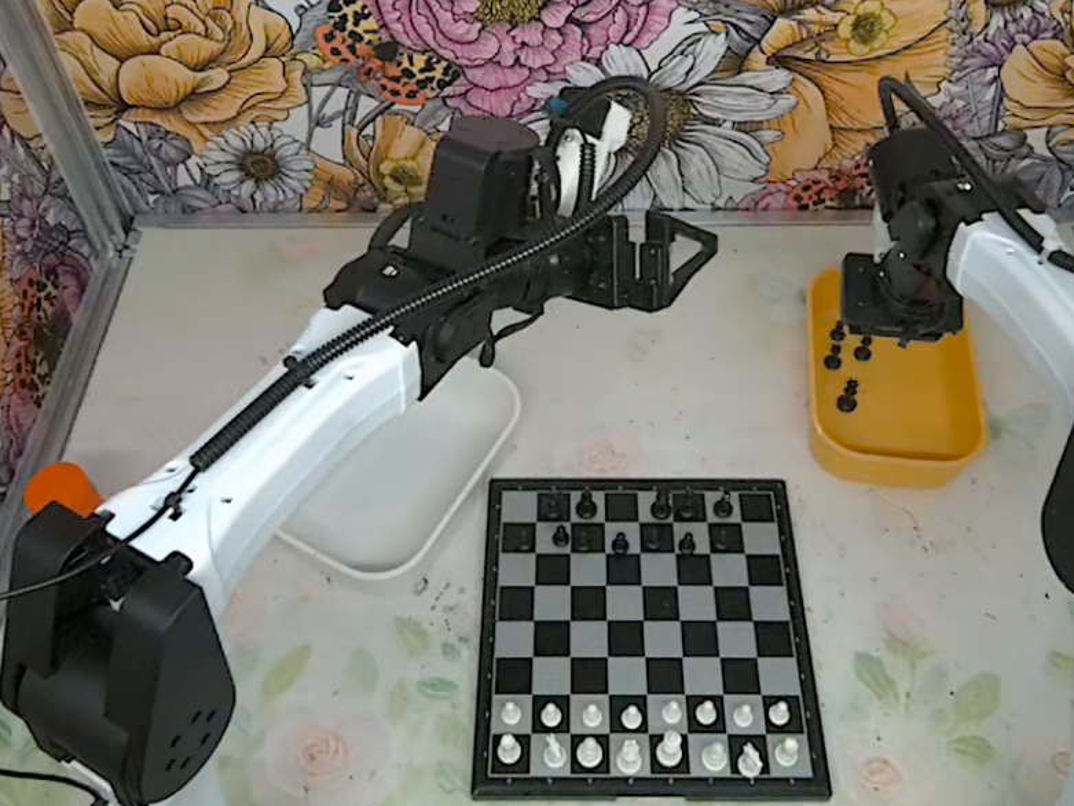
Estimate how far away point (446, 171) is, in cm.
61.9
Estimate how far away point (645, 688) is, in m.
0.86
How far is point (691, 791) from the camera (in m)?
0.82
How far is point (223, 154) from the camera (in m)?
1.22
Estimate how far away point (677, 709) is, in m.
0.84
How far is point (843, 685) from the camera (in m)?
0.89
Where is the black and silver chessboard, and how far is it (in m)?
(640, 638), 0.894 m
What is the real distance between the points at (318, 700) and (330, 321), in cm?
44.5
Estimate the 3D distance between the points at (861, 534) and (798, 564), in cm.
7.8
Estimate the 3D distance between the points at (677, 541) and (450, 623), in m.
0.22
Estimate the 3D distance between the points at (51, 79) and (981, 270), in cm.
94.4
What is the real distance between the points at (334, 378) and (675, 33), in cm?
68.1
